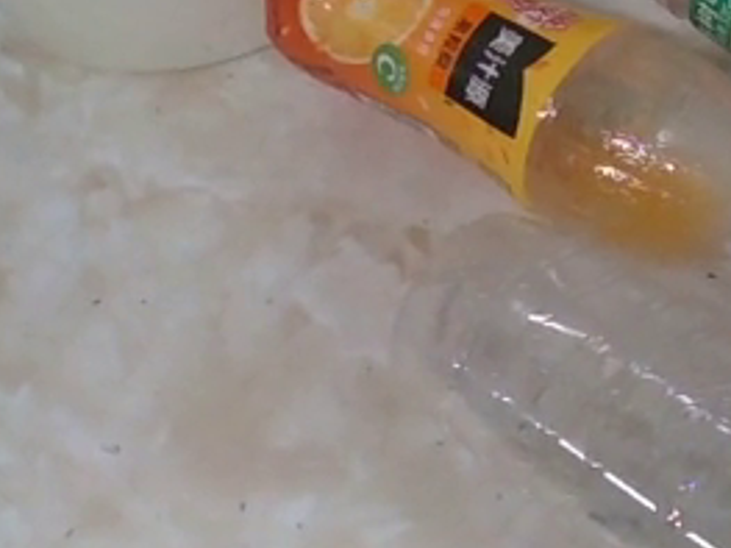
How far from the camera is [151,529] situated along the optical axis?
1.113 ft

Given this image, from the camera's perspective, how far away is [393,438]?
0.330 meters

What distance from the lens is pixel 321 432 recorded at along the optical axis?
33.8 centimetres

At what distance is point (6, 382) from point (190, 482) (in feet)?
0.277

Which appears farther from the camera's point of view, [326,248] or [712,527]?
[326,248]

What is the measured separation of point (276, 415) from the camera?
1.134 feet

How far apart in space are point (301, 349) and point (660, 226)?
0.122 meters

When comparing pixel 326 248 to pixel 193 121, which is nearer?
pixel 326 248

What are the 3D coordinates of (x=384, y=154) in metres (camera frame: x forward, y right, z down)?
(0.383, 0.007, -0.042)

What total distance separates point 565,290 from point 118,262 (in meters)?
0.167

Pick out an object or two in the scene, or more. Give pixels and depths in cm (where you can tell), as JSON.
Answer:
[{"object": "clear bottle", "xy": [729, 477]}, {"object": "juice bottle", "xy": [507, 82], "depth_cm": 30.8}]

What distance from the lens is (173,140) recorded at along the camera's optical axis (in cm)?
41.5

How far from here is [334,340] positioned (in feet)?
1.156

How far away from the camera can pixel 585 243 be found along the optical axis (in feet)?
1.030

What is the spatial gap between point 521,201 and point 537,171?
1.8cm

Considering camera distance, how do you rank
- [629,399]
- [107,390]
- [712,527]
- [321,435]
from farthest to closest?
[107,390] > [321,435] > [629,399] > [712,527]

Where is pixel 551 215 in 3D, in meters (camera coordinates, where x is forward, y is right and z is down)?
(0.319, 0.055, -0.017)

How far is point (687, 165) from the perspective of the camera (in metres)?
0.290
